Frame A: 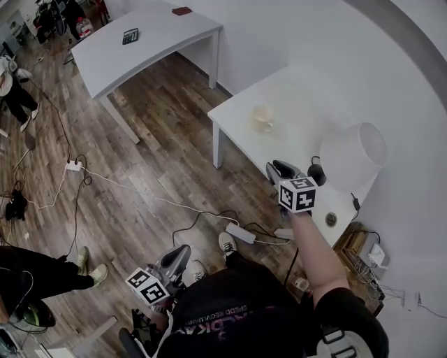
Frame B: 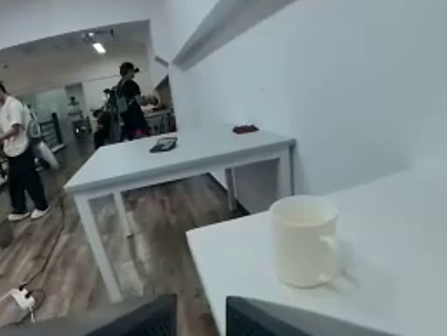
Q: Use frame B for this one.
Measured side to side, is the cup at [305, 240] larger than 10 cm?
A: no
